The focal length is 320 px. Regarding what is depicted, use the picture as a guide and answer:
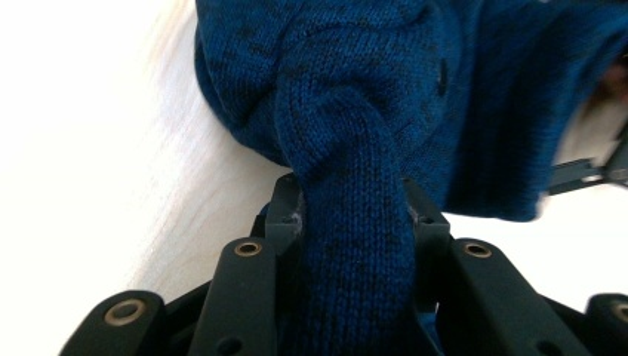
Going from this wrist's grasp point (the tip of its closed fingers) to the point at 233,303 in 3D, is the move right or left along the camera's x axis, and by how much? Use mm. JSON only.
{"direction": "left", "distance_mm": 24}

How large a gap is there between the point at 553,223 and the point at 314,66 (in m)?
0.187

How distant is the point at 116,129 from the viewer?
0.152 meters

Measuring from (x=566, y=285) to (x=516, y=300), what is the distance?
177 mm

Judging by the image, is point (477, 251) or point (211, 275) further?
point (211, 275)

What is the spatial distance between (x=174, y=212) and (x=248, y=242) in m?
0.089

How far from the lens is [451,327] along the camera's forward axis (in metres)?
0.070

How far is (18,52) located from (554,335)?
21.8 centimetres

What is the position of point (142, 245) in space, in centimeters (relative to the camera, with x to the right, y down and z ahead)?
(-7.8, 3.0, 14.5)

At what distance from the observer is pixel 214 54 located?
0.105m

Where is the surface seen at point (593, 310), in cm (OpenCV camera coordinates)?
(5.4, 2.5, 6.1)

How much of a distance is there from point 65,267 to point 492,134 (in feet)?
0.676

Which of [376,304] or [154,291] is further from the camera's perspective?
[154,291]

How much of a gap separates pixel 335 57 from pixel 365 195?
42 millimetres

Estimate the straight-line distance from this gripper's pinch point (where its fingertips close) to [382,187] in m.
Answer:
0.036

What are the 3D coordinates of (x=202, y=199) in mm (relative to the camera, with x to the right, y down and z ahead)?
(-54, 10, 154)

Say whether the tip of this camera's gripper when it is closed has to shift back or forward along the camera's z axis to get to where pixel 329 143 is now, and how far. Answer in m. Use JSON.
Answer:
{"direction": "back", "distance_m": 0.025}

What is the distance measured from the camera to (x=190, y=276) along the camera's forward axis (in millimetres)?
147

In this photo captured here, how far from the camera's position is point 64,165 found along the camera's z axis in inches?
5.69

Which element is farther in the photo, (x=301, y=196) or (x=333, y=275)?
(x=301, y=196)

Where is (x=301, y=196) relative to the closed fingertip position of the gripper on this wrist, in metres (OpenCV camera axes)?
(-0.013, -0.002, -0.020)

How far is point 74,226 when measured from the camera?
0.462ft

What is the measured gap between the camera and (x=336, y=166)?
85 mm

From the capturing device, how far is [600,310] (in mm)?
60

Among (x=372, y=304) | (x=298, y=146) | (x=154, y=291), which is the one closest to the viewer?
(x=372, y=304)

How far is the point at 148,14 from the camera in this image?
0.166m

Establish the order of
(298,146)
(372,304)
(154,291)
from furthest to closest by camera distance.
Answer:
1. (154,291)
2. (298,146)
3. (372,304)
